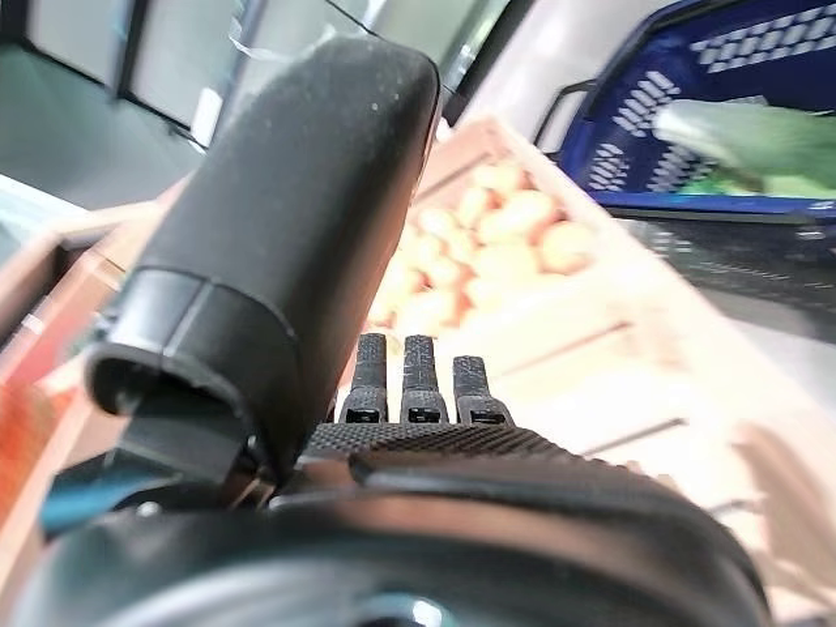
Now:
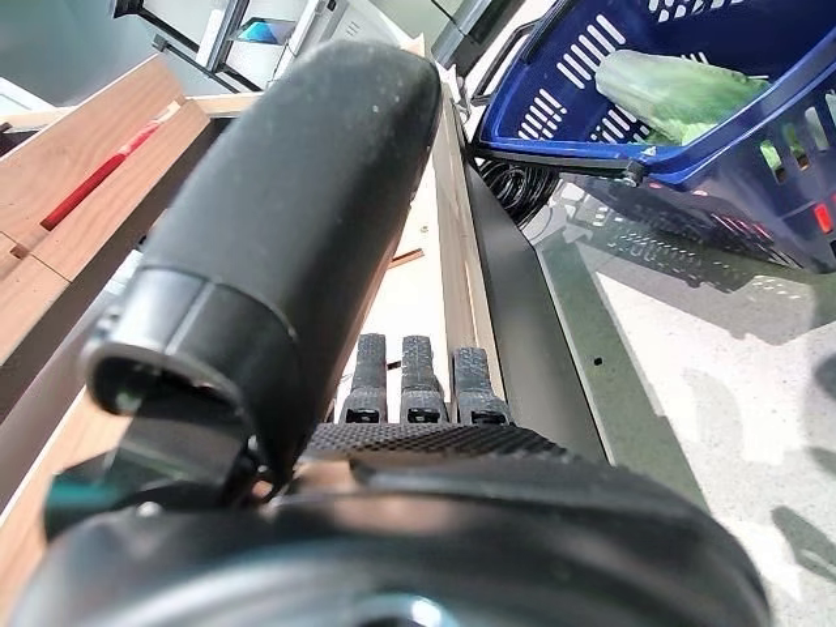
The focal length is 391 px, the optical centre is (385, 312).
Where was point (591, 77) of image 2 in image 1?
[649, 127]
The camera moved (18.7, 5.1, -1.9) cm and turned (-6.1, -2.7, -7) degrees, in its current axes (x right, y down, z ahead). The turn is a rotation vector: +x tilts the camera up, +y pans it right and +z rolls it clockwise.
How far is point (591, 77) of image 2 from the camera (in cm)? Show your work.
Match in image 1: (649, 127)
Lens distortion: small
With the camera's turn undone = (649, 127) rotated by (6.1, 2.7, 7) degrees = (718, 104)
Disparity in x = 718 - 591 = 127 px
Pixels from centre = 718 - 385 = 333 px
Depth = (focal length · move right - pixels from centre · move ahead) / disparity = (391 · 18.7 - 333 · (-1.9)) / 127 = (7311.7 - (-632.7)) / 127 = 7944.4 / 127 = 62.6 cm
